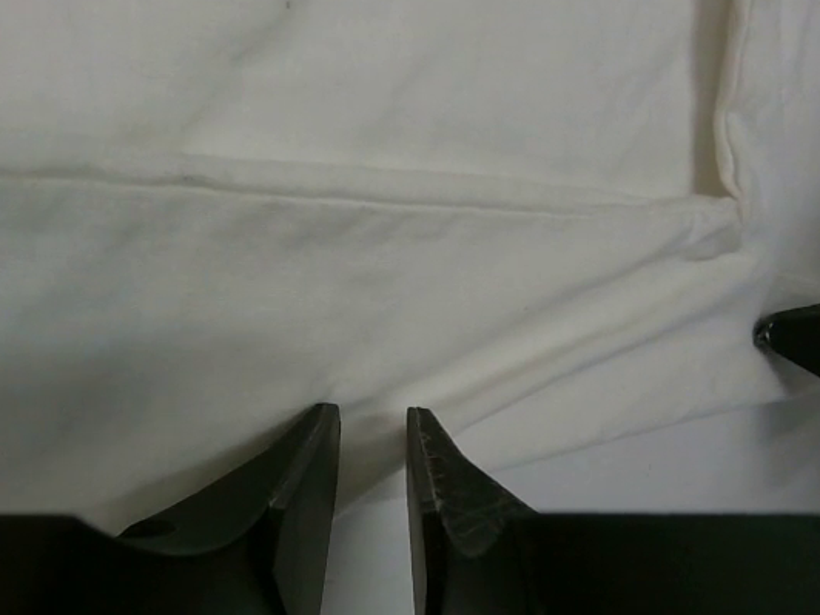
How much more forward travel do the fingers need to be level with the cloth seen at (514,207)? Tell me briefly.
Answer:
About 5.6 cm.
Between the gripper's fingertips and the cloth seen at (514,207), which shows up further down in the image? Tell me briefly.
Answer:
The gripper's fingertips are further down in the image.
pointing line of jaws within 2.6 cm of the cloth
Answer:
No.
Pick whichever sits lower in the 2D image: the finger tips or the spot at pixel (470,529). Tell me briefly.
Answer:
The spot at pixel (470,529) is lower in the 2D image.
